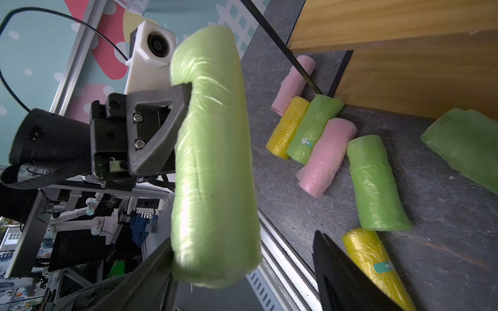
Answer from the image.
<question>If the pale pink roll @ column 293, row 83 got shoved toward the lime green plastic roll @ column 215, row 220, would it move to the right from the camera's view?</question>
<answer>No</answer>
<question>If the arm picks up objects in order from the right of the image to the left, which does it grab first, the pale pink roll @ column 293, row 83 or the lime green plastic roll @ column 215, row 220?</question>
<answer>The pale pink roll</answer>
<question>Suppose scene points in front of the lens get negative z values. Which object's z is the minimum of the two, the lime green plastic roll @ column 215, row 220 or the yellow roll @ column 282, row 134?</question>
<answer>The yellow roll</answer>
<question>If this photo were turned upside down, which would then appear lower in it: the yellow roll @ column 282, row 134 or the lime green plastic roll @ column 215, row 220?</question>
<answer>The yellow roll</answer>
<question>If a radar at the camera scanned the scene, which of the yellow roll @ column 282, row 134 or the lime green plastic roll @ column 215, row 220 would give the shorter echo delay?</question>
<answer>The lime green plastic roll</answer>
